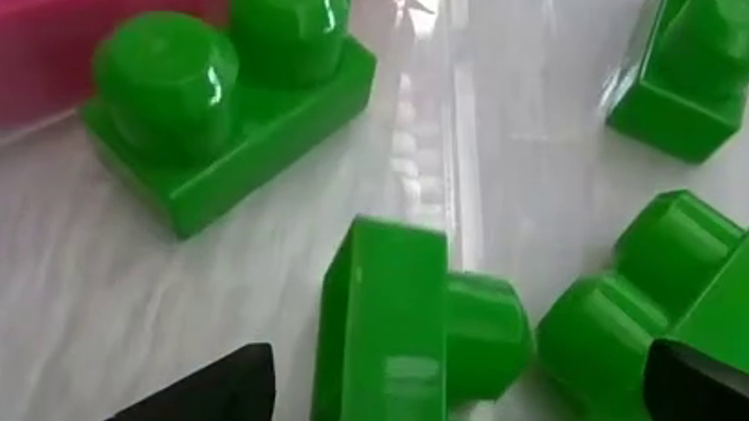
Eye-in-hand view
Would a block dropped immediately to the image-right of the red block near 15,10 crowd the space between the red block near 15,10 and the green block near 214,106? yes
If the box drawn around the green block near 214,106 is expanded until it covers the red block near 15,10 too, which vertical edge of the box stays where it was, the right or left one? right
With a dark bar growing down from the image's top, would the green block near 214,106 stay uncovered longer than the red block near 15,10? yes
